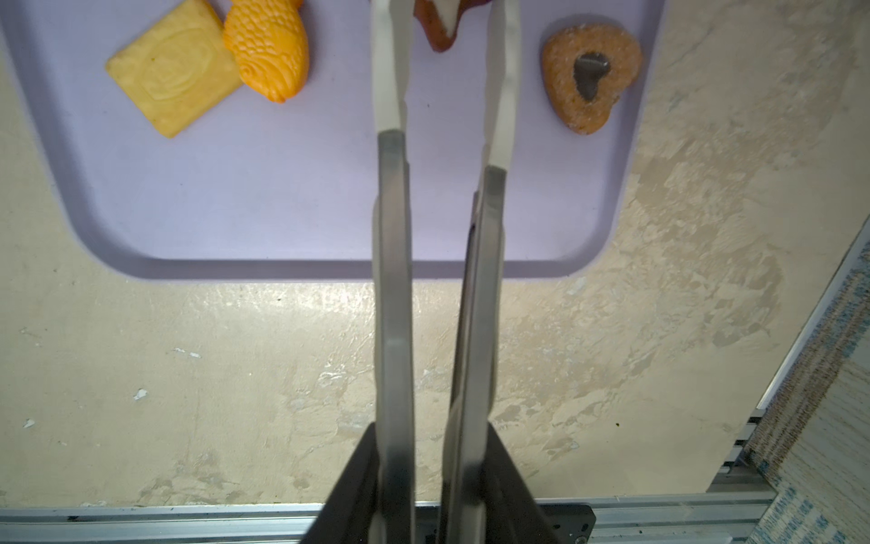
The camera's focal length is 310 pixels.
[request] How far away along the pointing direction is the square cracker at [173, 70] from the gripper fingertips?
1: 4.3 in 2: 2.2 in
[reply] 1
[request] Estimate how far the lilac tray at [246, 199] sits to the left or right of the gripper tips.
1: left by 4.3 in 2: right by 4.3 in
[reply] 1
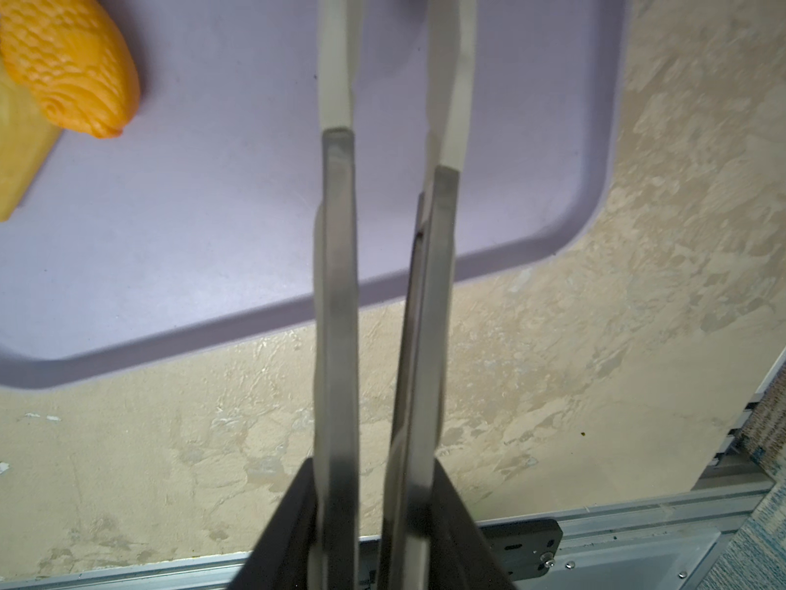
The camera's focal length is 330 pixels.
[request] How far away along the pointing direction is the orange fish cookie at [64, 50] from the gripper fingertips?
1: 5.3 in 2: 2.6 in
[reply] 2
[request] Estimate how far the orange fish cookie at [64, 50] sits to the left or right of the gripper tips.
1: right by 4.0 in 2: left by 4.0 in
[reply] 2
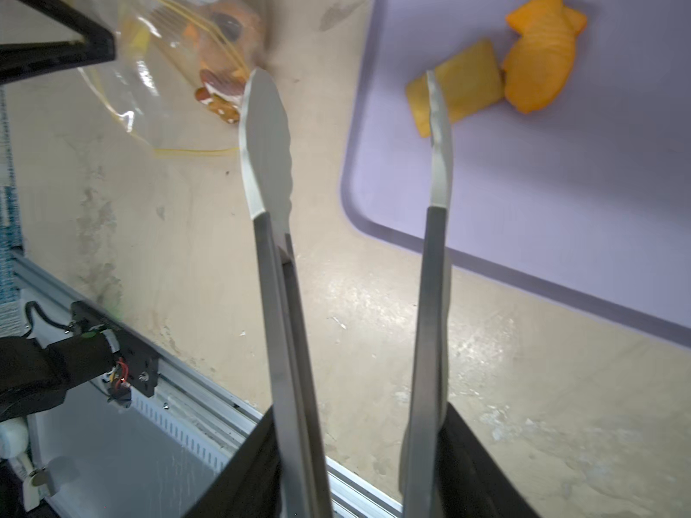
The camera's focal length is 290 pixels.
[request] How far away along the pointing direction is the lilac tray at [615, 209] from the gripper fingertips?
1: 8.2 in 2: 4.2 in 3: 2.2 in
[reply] 2
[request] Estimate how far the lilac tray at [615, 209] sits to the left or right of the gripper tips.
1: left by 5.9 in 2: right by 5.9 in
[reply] 2
